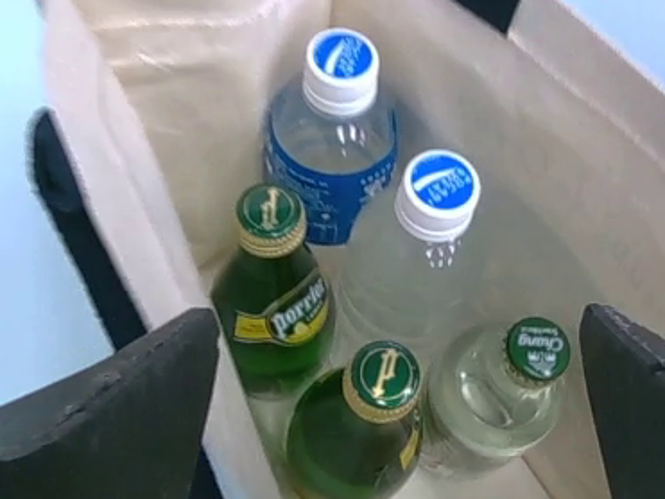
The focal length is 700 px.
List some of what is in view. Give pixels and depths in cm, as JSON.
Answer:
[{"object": "green cap", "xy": [538, 347], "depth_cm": 27.3}]

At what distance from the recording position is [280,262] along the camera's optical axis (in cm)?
29.5

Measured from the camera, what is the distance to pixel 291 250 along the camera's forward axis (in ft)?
0.93

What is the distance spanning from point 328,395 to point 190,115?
132mm

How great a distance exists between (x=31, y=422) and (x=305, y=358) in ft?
0.88

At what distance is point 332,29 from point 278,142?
0.06 m

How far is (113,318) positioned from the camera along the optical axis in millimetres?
256

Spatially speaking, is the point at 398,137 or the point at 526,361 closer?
the point at 526,361

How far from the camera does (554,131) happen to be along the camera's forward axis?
0.28 m

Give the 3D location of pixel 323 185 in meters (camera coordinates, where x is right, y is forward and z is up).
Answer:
(-0.004, 0.318, 0.029)

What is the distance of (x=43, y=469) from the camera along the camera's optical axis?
0.08 metres

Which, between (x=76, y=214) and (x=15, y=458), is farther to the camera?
(x=76, y=214)

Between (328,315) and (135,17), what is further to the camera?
(328,315)

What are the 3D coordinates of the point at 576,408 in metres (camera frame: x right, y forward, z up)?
(0.125, 0.349, -0.082)

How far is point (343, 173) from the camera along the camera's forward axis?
12.33 inches

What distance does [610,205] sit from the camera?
0.27 meters

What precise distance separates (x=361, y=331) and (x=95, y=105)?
168 mm

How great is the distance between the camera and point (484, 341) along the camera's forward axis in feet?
1.00
